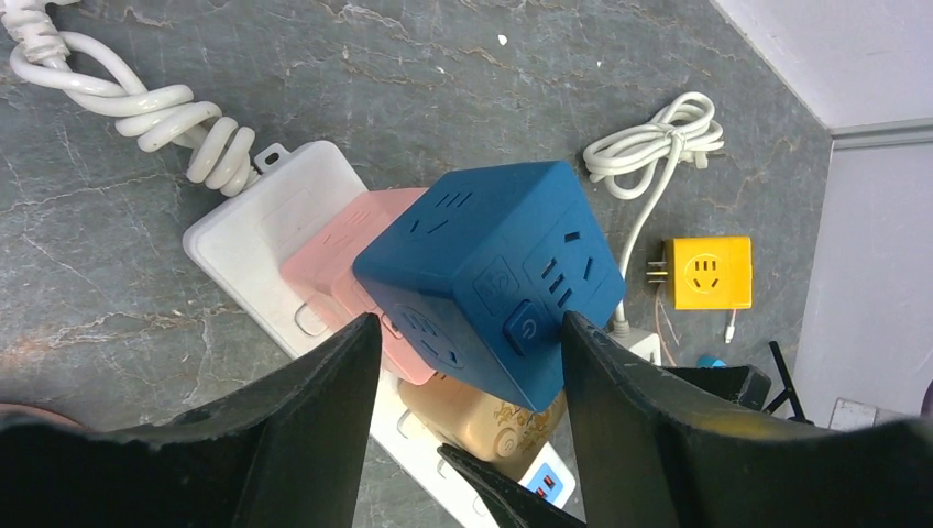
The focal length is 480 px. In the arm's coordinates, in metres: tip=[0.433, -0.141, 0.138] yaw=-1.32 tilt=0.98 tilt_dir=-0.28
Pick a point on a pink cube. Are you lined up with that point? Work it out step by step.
Pink cube: pixel (319, 266)
Spot straight below the gripper: (324, 285)
Offset right in the picture ~ -0.023 m
Offset up in the picture ~ 0.015 m
Picture right, in the arm's axes = (cos(yaw), sin(yaw)) = (cos(-1.32), sin(-1.32)) = (0.248, -0.969)
Picture up, in the arm's axes = (-sin(yaw), cos(yaw)) = (0.969, 0.248)
Move = offset right * picture right + offset up * picture up = -0.023 * (0.248, -0.969) + 0.015 * (0.969, 0.248) = (0.009, 0.026) m
Target = tip + move = (0.433, -0.141) + (0.009, 0.026) = (0.442, -0.115) m
Distance to move = sqrt(0.009**2 + 0.026**2) = 0.028 m
Lined up (within 0.02 m)? 0.028 >= 0.02, so no
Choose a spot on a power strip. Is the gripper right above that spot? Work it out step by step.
Power strip: pixel (254, 231)
Spot straight below the gripper: (324, 285)
Offset right in the picture ~ -0.040 m
Offset up in the picture ~ 0.030 m
Picture right, in the arm's axes = (cos(yaw), sin(yaw)) = (cos(-1.32), sin(-1.32)) = (0.248, -0.969)
Picture up, in the arm's axes = (-sin(yaw), cos(yaw)) = (0.969, 0.248)
Move = offset right * picture right + offset up * picture up = -0.040 * (0.248, -0.969) + 0.030 * (0.969, 0.248) = (0.019, 0.046) m
Target = tip + move = (0.433, -0.141) + (0.019, 0.046) = (0.452, -0.095) m
Distance to move = sqrt(0.019**2 + 0.046**2) = 0.050 m
Lined up (within 0.02 m)? 0.050 >= 0.02, so no
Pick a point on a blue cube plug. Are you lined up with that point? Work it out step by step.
Blue cube plug: pixel (491, 259)
Spot straight below the gripper: (324, 285)
Offset right in the picture ~ -0.007 m (measured in the arm's xy plane; from this camera angle, the point appears right of the landing spot)
Offset up in the picture ~ 0.022 m
Picture right, in the arm's axes = (cos(yaw), sin(yaw)) = (cos(-1.32), sin(-1.32)) = (0.248, -0.969)
Picture up, in the arm's axes = (-sin(yaw), cos(yaw)) = (0.969, 0.248)
Move = offset right * picture right + offset up * picture up = -0.007 * (0.248, -0.969) + 0.022 * (0.969, 0.248) = (0.020, 0.012) m
Target = tip + move = (0.433, -0.141) + (0.020, 0.012) = (0.453, -0.129) m
Distance to move = sqrt(0.020**2 + 0.012**2) = 0.023 m
Lined up (within 0.02 m)? 0.023 >= 0.02, so no
